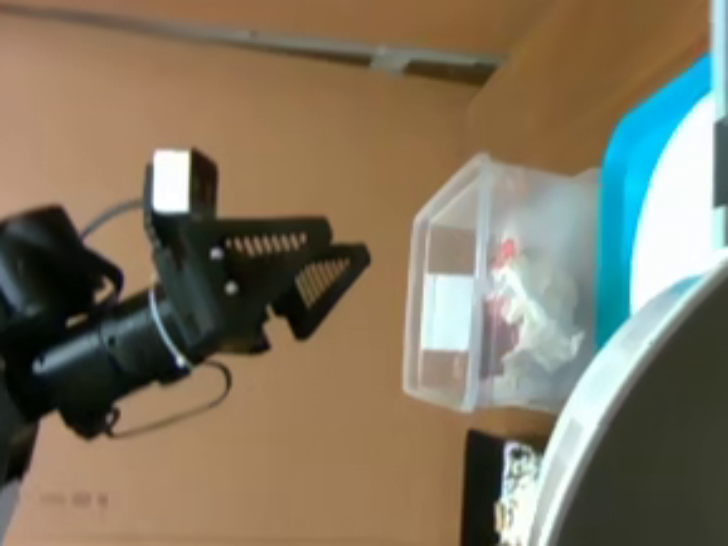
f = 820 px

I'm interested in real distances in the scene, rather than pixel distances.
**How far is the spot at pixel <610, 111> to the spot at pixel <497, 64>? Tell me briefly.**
42.7 centimeters or so.

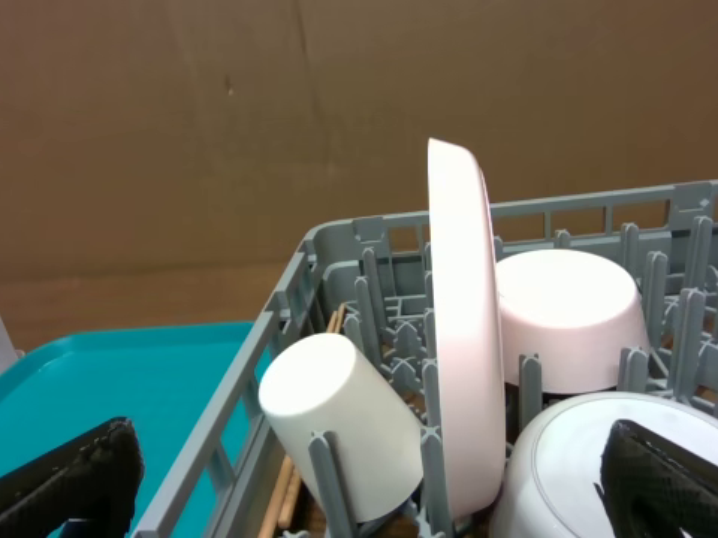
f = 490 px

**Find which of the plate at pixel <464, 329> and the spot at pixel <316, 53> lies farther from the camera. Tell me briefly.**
Looks like the spot at pixel <316, 53>.

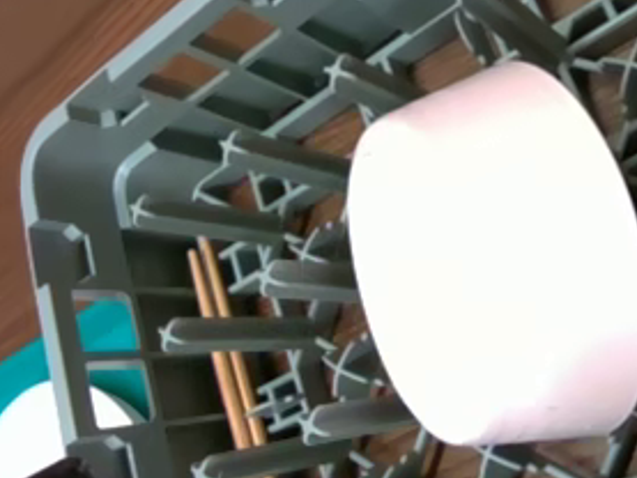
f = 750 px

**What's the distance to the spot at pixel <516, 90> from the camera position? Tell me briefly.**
Approximately 20.1 centimeters.

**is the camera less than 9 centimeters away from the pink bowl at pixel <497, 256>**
No

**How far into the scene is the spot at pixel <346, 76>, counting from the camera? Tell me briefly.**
That's 25.0 centimeters.

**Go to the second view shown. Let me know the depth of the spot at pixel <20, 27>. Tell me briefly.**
Roughly 57.8 centimeters from the viewpoint.

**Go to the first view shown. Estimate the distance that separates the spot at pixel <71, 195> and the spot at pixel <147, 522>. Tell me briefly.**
Roughly 42.6 centimeters in a straight line.

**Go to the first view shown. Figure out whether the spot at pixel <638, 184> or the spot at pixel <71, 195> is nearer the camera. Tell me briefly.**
The spot at pixel <638, 184> is closer.

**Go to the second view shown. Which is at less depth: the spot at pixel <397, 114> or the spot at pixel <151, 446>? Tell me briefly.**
The spot at pixel <151, 446>, it seems.

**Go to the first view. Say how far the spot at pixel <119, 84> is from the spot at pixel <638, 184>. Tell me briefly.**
Somewhere around 76.3 centimeters.

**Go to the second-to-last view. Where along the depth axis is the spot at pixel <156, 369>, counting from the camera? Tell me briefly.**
Approximately 47.2 centimeters.

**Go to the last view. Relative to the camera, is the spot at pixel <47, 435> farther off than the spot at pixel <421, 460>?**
Yes

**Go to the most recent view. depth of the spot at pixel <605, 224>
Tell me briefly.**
About 18.1 centimeters from the camera.

